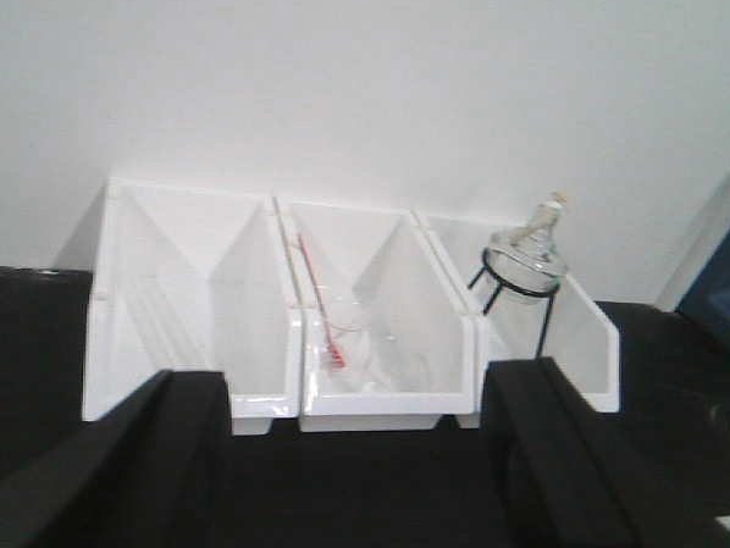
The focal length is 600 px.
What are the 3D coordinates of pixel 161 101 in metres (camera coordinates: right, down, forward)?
(-0.183, -0.155, 0.535)

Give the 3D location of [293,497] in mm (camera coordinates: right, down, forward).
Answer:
(-57, 177, 487)

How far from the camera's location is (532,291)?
58.2 cm

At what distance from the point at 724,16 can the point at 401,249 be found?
0.41 m

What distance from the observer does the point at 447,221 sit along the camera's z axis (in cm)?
69.1

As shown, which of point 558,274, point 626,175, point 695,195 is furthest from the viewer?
point 695,195

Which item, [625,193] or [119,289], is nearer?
[119,289]

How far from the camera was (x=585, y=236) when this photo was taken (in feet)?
2.55

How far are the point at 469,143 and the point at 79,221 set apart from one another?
406 mm

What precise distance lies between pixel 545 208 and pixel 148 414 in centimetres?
51.9

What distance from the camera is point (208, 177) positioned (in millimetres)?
593

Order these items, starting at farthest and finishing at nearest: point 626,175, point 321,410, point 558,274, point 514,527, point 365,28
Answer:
1. point 626,175
2. point 558,274
3. point 365,28
4. point 321,410
5. point 514,527

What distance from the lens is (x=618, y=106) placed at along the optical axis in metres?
0.66

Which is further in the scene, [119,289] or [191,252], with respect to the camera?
[191,252]

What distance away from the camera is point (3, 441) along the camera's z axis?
45.7 centimetres

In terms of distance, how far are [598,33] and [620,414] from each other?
16.07 inches

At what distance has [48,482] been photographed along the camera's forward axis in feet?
0.25

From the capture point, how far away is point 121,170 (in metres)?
0.57

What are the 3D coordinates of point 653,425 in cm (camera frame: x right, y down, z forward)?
(31.9, 16.7, 68.3)

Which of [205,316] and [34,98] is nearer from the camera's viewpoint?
[34,98]

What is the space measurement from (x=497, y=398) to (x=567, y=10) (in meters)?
0.57

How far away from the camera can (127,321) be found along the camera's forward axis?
55.7cm

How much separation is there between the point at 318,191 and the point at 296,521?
12.67 inches
